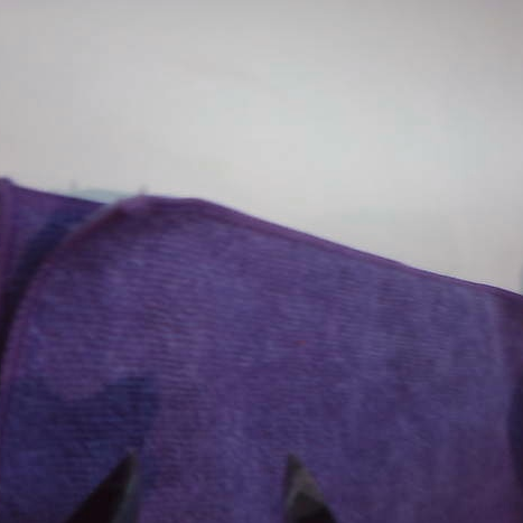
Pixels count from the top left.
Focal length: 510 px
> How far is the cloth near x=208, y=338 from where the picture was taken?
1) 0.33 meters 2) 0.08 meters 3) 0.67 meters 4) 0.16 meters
4
